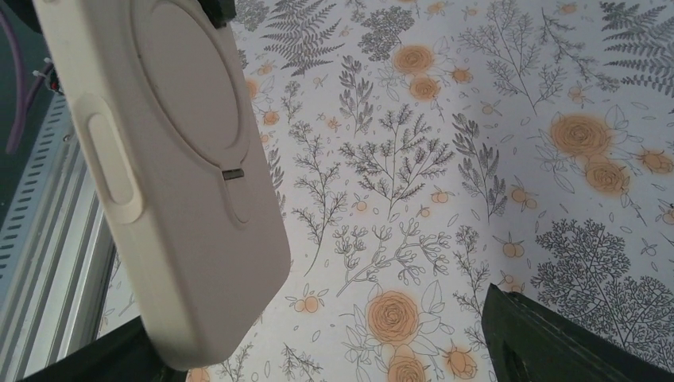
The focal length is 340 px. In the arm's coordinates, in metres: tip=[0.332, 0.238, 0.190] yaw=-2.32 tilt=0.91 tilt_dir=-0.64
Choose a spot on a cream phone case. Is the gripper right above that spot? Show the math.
Cream phone case: at (146, 61)
Spot straight below the gripper: (382, 345)
Error right in the image ≈ -0.040 m
Error up in the image ≈ 0.050 m
Image right, in the arm's axes = (cos(yaw), sin(yaw)) = (cos(-2.32), sin(-2.32)) = (-0.681, -0.732)
Image up, in the arm's axes = (-sin(yaw), cos(yaw)) = (0.732, -0.681)
Move = error right × image right + error up × image up = -0.040 × (-0.681, -0.732) + 0.050 × (0.732, -0.681) = (0.064, -0.005) m
New position = tip + move = (0.332, 0.238) + (0.064, -0.005) = (0.396, 0.233) m
Length of the move = √(0.064² + (-0.005)²) = 0.064 m
Lined up (within 0.02 m)? 0.064 ≥ 0.02, so no
